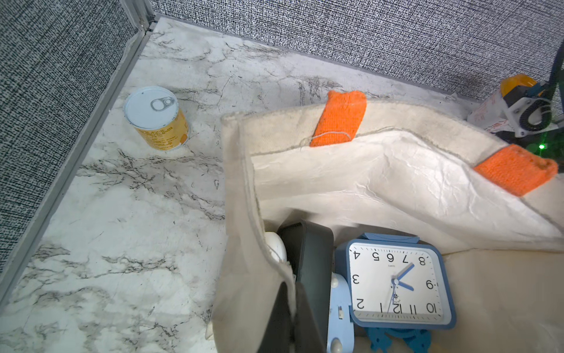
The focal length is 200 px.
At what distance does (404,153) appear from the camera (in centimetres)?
16.5

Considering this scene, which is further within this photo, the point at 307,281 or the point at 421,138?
the point at 307,281

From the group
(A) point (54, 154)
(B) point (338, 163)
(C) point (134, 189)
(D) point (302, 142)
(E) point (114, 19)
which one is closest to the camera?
(D) point (302, 142)

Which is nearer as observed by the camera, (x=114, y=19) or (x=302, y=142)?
(x=302, y=142)

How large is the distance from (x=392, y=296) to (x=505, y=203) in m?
0.146

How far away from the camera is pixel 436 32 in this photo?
1.449 ft

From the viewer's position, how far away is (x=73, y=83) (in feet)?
1.141

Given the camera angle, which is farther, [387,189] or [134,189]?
[134,189]

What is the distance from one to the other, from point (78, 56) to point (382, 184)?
53.5cm

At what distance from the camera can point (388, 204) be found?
0.778 ft

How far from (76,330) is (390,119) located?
413mm

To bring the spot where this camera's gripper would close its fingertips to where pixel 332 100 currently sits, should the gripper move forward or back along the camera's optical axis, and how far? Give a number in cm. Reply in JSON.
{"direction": "forward", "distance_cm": 3.4}

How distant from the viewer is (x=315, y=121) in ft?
0.440

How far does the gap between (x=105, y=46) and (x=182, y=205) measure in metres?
0.361

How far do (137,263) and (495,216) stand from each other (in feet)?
1.367

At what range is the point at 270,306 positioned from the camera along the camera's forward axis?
9.3cm

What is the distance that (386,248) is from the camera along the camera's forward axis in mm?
252

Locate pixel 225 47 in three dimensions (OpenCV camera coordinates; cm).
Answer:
(-13.9, -27.5, 43.7)

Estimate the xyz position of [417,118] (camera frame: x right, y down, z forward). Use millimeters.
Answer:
(93, -41, 142)

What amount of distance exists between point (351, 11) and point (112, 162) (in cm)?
53.3

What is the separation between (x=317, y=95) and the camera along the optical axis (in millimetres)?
438

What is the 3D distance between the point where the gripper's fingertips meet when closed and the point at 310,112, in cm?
9.9

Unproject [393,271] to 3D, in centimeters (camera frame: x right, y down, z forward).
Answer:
(13.0, 10.6, 24.4)

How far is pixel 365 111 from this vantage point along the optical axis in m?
0.134

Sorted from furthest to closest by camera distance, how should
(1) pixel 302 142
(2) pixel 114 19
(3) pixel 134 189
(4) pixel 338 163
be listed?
(2) pixel 114 19
(3) pixel 134 189
(4) pixel 338 163
(1) pixel 302 142

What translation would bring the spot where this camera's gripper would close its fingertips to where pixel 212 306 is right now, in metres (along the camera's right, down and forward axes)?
(-0.107, 0.116, 0.181)

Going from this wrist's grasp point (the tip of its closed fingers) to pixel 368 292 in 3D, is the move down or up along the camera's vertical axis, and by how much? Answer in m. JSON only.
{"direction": "down", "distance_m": 0.072}
